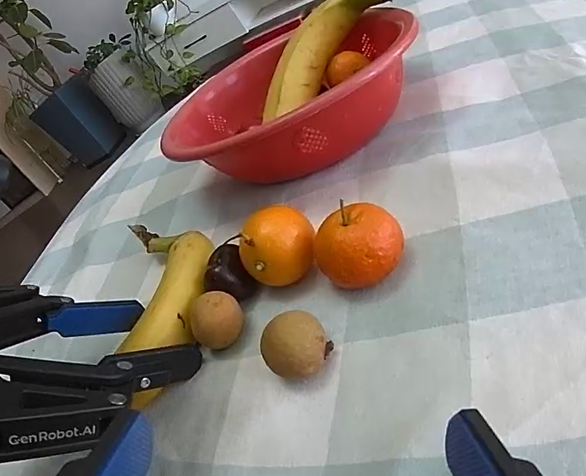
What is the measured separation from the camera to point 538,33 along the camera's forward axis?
0.29 m

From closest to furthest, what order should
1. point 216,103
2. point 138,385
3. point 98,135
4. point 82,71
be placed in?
point 138,385 < point 216,103 < point 82,71 < point 98,135

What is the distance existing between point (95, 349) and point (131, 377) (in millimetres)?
122

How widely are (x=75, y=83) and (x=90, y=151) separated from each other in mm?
443

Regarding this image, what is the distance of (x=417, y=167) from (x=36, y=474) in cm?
29.7

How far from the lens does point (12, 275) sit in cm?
220.2

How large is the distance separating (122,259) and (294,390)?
0.743ft

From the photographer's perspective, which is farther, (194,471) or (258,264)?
(258,264)

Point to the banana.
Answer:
[171,301]

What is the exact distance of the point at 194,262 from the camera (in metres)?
0.24

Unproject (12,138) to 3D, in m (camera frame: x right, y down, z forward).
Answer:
(-1.940, -0.757, 2.621)

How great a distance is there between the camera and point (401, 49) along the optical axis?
0.23 metres

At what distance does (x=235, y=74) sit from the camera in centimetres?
37.2

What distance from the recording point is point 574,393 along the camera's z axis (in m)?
0.12

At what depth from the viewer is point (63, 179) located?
2880 millimetres

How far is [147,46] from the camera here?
2093 mm

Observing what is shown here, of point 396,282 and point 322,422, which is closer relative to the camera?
point 322,422

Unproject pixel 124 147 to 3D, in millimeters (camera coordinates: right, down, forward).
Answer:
(-977, -549, 2460)
